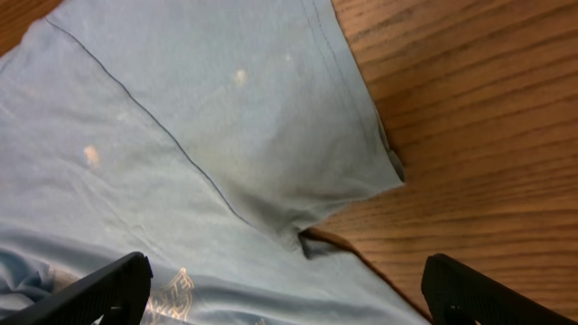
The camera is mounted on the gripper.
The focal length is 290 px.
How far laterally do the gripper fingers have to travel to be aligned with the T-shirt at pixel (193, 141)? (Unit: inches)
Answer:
2.6 in left.
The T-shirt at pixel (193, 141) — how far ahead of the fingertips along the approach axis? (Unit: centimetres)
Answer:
Approximately 11.9 cm.
